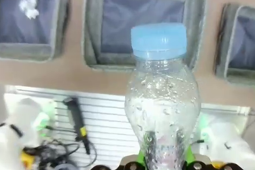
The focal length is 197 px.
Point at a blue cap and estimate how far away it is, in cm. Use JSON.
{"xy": [159, 41], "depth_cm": 9.4}
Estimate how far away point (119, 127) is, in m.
0.79
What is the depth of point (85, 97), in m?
0.72
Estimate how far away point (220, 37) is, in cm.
52.9
